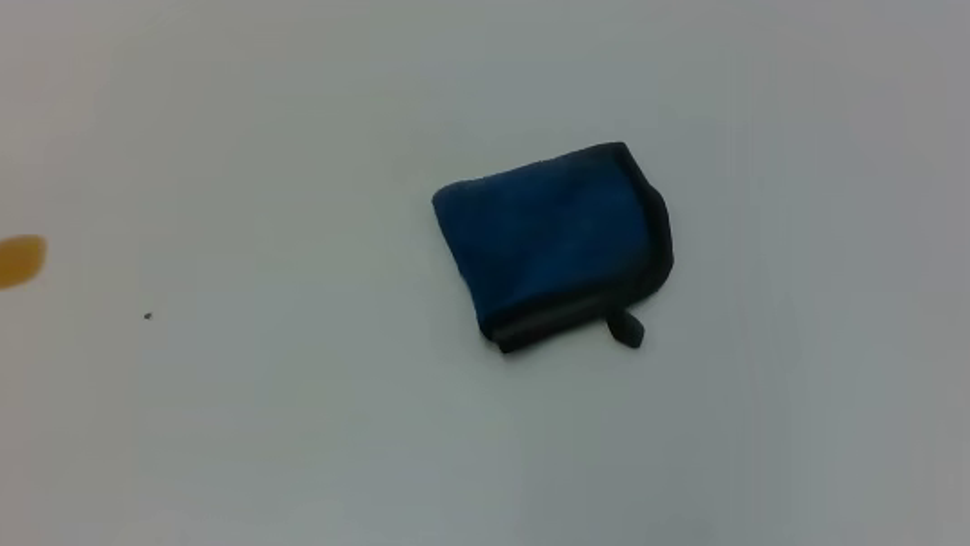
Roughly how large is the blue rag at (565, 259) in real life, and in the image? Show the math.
True span ≈ 11.2 cm
Edge pixels: (468, 285), (670, 232)
Span in the image = √((670 - 468)² + (285 - 232)²) = 209 px
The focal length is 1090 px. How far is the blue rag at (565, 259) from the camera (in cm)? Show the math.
Depth = focal length × true span / span in the image = 1090 × 11.2 / 209 = 58.4 cm
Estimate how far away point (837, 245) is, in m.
0.584
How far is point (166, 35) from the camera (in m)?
0.697
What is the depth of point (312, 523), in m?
0.513
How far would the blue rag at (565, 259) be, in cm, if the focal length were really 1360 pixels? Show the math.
Depth = focal length × true span / span in the image = 1360 × 11.2 / 209 = 72.9 cm
